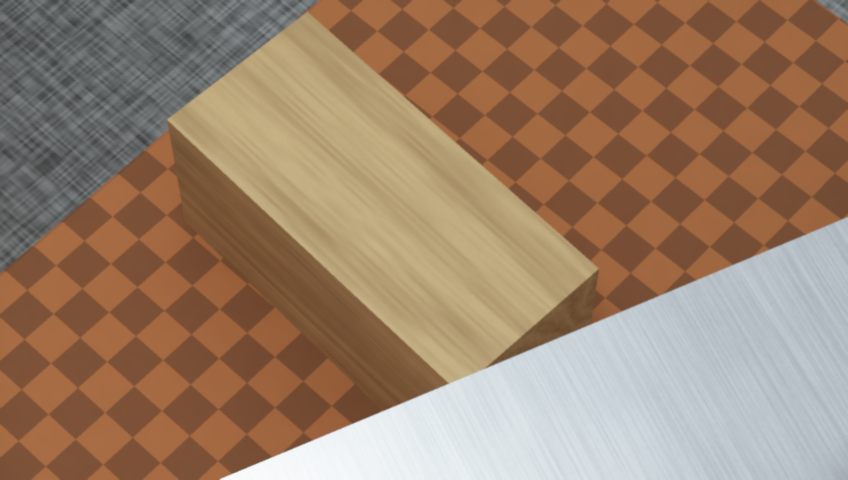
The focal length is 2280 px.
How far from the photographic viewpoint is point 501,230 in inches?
26.66

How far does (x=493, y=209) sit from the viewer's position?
2.233 feet

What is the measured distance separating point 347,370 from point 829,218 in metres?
0.169

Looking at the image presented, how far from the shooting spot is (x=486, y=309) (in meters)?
0.664

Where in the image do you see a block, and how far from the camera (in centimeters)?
[369, 221], 67.8 centimeters

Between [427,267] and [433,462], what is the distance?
18.7 centimetres

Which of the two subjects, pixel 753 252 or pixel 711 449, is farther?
pixel 753 252

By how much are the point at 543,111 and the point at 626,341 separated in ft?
0.909

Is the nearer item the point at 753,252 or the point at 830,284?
the point at 830,284

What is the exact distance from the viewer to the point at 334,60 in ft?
2.318

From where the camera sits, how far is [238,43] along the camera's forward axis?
192.8 centimetres

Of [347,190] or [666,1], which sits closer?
[347,190]

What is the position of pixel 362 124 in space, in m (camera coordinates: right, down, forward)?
(-0.019, -0.035, 0.695)

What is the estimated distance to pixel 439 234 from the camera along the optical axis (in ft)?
2.219

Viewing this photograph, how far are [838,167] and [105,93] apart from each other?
1215 millimetres

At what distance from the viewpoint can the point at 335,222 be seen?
26.70 inches

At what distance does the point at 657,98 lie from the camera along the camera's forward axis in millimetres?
775

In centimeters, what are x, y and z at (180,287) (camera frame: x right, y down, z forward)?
(-7.9, 1.5, 73.8)
